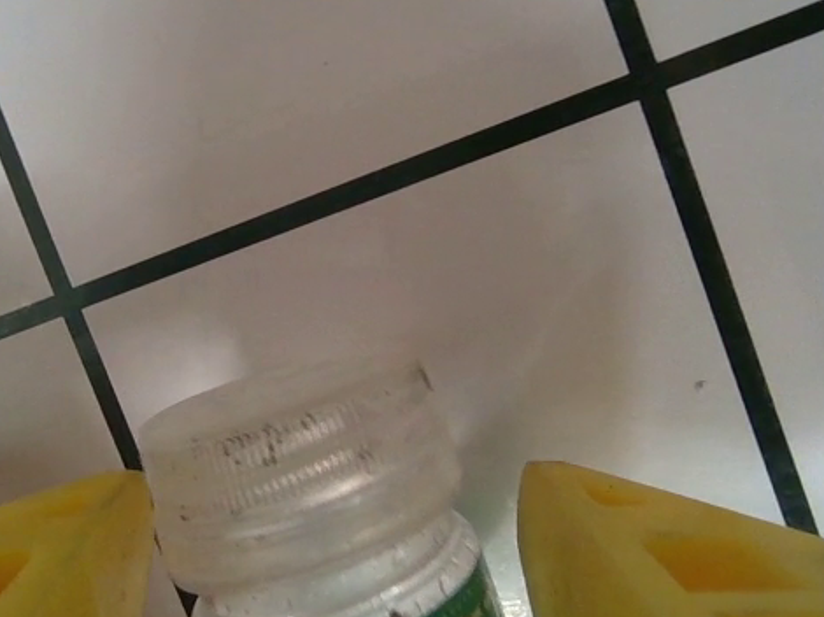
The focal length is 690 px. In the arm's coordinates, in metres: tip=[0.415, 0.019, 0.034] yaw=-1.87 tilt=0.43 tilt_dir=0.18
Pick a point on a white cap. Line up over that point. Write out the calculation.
White cap: at (284, 472)
Where the gripper would land: (332, 502)
Error right in the image ≈ -0.003 m
Error up in the image ≈ 0.010 m
Image right, in the arm's axes = (cos(yaw), sin(yaw)) = (cos(-1.87), sin(-1.87)) = (-0.295, -0.956)
Image up, in the arm's axes = (-sin(yaw), cos(yaw)) = (0.956, -0.295)
Move = error right × image right + error up × image up = -0.003 × (-0.295, -0.956) + 0.010 × (0.956, -0.295) = (0.010, 0.000) m
Target = tip + move = (0.415, 0.019) + (0.010, 0.000) = (0.425, 0.019) m
Distance to move = √(0.010² + 0.000²) = 0.010 m
Already lined up (within 0.02 m)? 0.010 < 0.02, so yes
